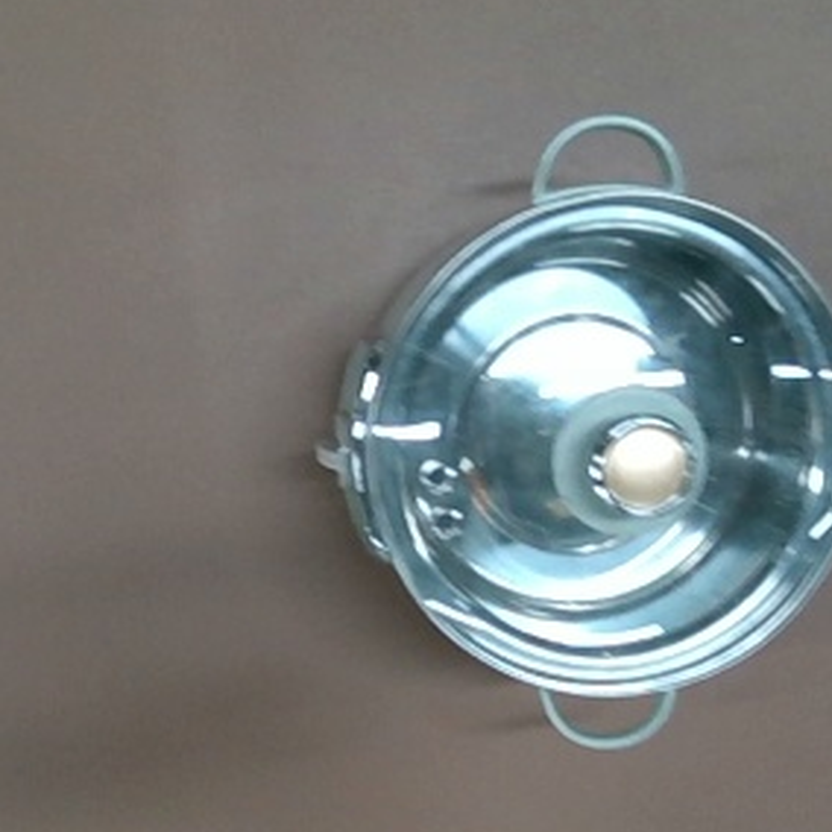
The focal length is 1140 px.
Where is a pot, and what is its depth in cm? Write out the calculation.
Position in the image: (599, 449)
Endpoints: (434, 622), (791, 258)
Span in the image = √((791 - 434)² + (622 - 258)²) = 510 px
True span ≈ 25.0 cm
Depth = focal length · true span / span in the image = 1140 · 25.0 / 510 = 55.9 cm
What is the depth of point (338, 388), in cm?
66.0
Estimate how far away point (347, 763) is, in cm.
70.9
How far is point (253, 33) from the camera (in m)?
0.62
